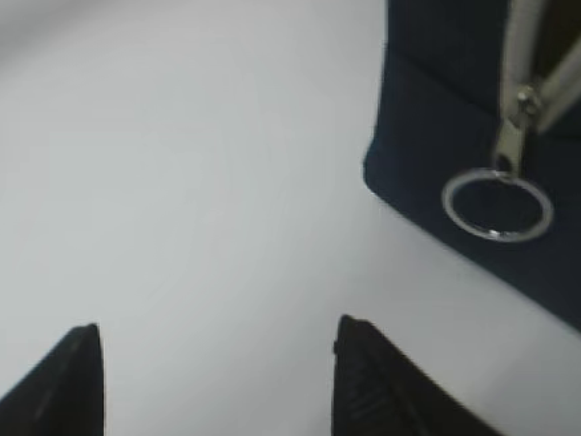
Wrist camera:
For a straight-on approach to the bag at (516, 27), what lateral and vertical repositioning does the gripper need first (millimeters)? Positive means right and up.
Answer: (+72, +52)
What distance separates the bag at (516, 27) from the camera (millimeters)?
Answer: 154
